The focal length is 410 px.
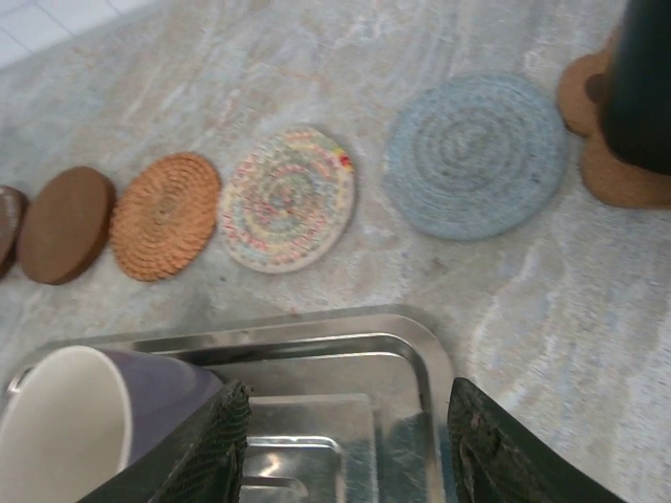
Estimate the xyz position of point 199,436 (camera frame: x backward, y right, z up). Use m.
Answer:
(-0.067, -0.023, -0.030)

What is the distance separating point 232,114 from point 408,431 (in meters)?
0.267

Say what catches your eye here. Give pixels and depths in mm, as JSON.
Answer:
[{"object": "blue-grey coaster", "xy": [474, 154], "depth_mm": 238}, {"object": "orange woven coaster", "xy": [164, 217], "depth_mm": 319}, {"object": "pale multicoloured coaster", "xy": [285, 198], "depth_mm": 278}, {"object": "dark brown coaster", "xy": [66, 224], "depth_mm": 352}, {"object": "tray", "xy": [356, 359], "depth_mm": 233}]

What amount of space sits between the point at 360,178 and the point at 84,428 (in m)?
0.219

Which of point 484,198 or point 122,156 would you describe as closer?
point 484,198

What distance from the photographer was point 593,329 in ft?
0.641

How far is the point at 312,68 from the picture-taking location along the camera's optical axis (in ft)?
1.032

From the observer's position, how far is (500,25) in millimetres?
265

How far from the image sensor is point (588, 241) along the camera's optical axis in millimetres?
207

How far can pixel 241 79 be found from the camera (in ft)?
1.120

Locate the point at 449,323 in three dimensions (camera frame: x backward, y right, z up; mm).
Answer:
(-221, 59, -38)

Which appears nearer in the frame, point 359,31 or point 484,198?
point 484,198

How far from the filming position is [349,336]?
0.229 metres

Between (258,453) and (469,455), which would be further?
(258,453)

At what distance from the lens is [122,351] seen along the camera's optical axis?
0.212 metres

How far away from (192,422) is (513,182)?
20.7cm

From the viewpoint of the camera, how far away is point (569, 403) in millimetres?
190

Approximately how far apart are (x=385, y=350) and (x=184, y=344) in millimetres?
135
